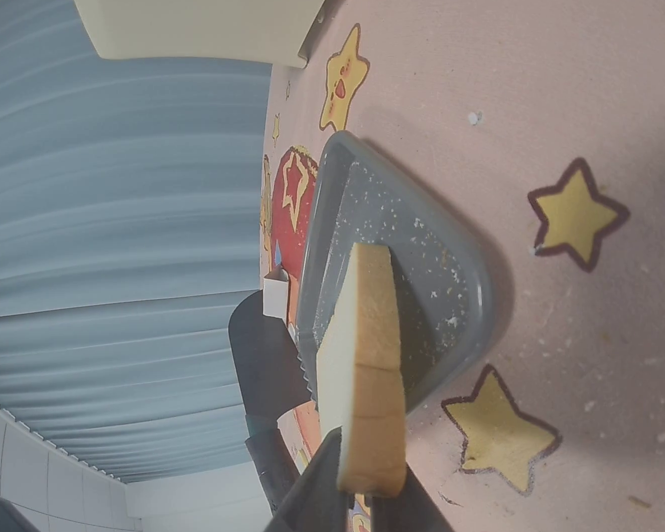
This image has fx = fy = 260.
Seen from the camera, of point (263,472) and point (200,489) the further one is point (200,489).
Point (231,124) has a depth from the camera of 765 millimeters.
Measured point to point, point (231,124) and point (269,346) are 779 millimeters apart.
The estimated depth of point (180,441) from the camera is 1935 millimeters.
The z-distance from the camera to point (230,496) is 2506 millimeters.
